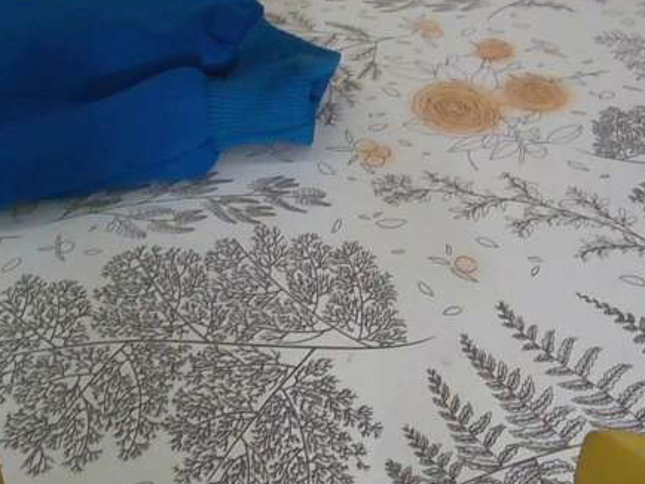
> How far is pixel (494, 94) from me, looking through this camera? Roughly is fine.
around 28 centimetres
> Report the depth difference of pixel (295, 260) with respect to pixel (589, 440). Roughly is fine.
around 12 centimetres
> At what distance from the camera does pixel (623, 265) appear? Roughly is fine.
around 22 centimetres
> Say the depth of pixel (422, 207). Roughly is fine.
around 23 centimetres
